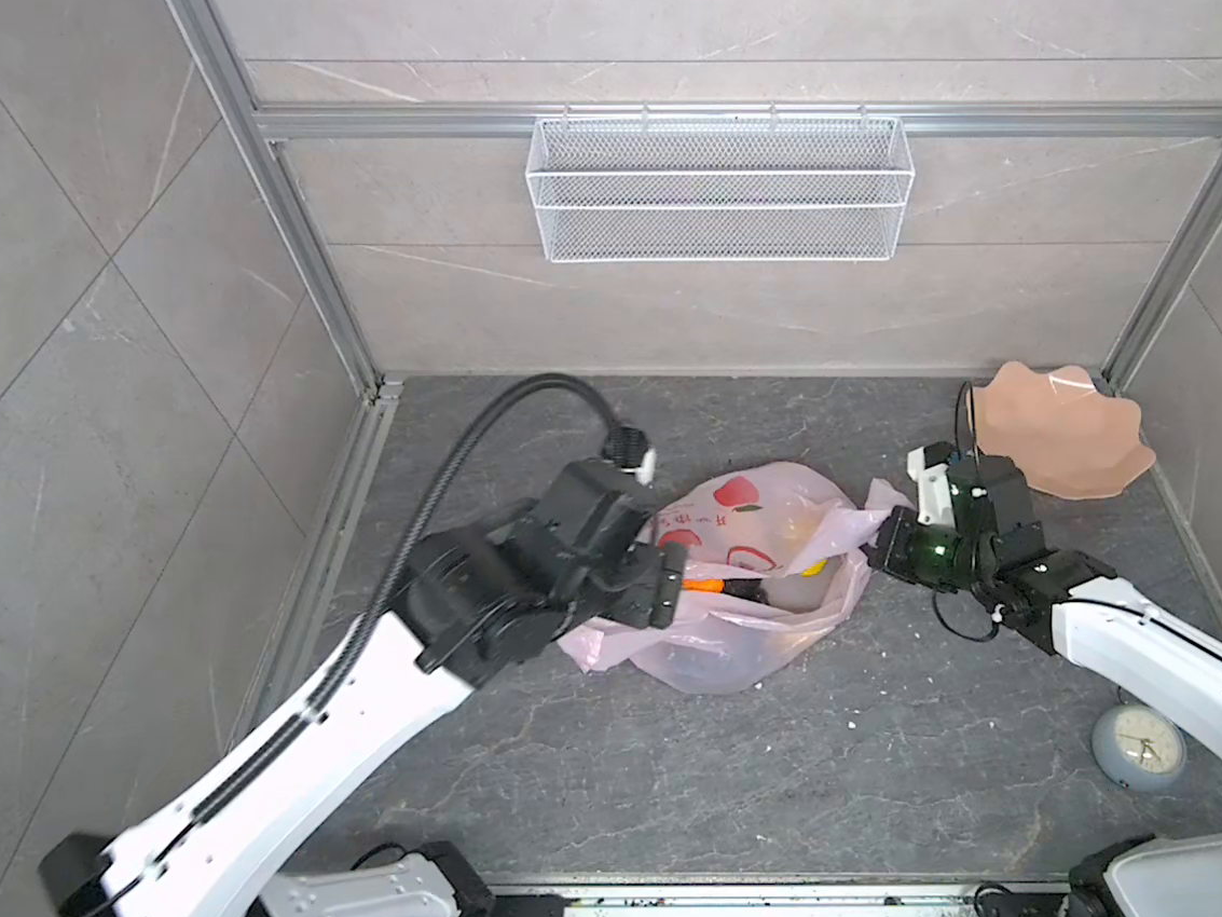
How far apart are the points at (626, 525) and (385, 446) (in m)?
0.777
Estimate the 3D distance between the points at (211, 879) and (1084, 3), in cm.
106.0
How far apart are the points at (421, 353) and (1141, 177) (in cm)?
105.0
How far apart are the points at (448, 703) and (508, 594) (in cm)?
7.1
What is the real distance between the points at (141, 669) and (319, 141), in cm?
62.5
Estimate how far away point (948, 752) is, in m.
0.865
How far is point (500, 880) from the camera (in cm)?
79.9
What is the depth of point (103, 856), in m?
0.394
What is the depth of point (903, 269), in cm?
111.2
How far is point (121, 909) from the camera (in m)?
0.379
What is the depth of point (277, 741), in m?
0.408
